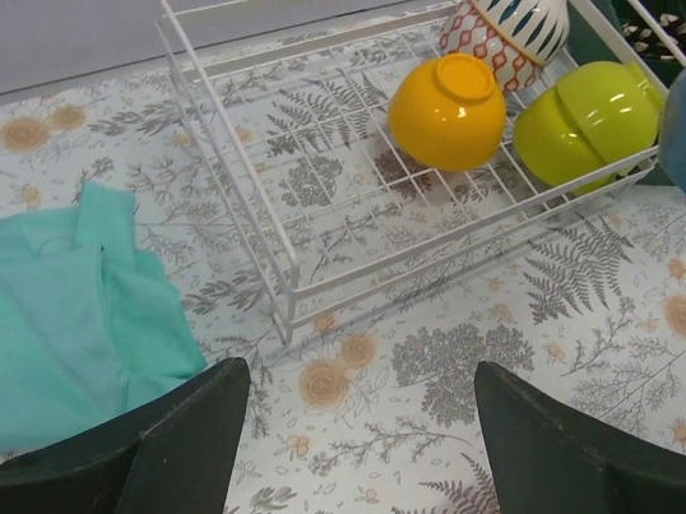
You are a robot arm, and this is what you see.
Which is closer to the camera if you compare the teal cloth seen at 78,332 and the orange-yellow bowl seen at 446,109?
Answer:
Should be the teal cloth.
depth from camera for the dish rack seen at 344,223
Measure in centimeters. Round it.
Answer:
Around 47 cm.
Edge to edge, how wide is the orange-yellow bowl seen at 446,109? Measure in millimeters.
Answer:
Roughly 101 mm.
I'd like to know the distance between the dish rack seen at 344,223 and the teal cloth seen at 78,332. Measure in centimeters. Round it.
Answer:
That's roughly 24 cm.
